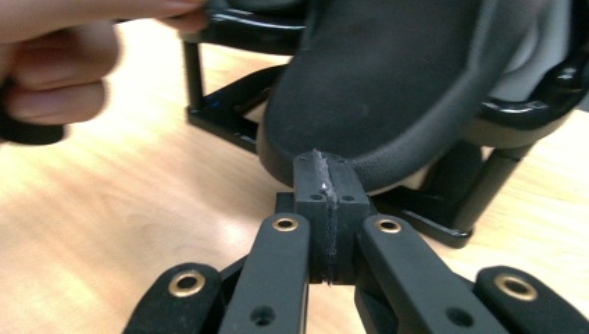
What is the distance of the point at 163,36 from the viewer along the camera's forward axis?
46.6 centimetres

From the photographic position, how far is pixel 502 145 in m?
0.157

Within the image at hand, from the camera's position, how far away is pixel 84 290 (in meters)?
0.166

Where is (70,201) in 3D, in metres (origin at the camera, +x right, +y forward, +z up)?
(-0.158, 0.211, -0.024)

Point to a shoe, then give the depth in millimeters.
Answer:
(389, 77), 139 millimeters

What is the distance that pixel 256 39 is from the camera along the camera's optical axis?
20.1cm

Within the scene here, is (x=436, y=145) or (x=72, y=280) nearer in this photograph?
(x=436, y=145)

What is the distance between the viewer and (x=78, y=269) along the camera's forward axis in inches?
6.87

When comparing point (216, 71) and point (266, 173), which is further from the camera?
point (216, 71)

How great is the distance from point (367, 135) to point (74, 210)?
20.2cm

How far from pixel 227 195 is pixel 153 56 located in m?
0.283

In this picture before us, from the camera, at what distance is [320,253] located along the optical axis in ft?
0.271

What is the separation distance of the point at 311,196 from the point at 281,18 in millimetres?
158

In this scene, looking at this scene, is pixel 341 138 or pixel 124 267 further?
pixel 124 267

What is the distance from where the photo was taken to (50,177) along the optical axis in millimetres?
226

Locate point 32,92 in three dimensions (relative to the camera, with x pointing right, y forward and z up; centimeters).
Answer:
(-9.4, 10.8, 2.7)

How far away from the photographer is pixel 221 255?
0.191 metres

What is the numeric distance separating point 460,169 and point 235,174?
0.192m
